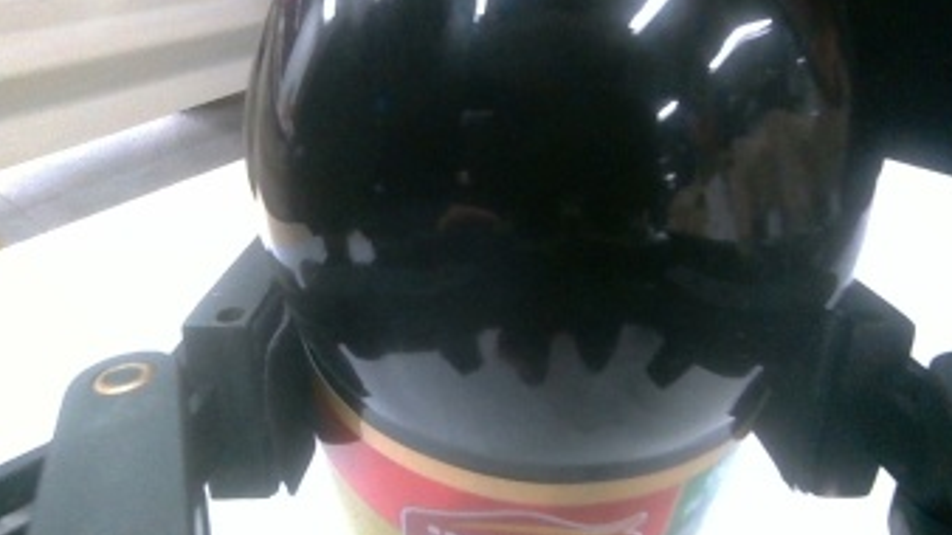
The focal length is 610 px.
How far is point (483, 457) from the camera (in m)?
0.067
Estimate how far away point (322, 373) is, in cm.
7.5
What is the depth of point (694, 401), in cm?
6.1
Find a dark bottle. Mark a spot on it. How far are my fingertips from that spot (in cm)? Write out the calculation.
Where the fingertips would meet: pixel (514, 252), depth ≈ 11.2 cm
Dark bottle: pixel (561, 181), depth ≈ 4.9 cm
Forward = object depth − fingertip depth = 4.9 − 11.2 = -6.3 cm
Right of the fingertips ≈ -0.2 cm
Down from the fingertips ≈ -0.9 cm
Distance = √(forward² + right² + down²) = √((-6.3)² + (-0.2)² + (-0.9)²) = 6.4 cm
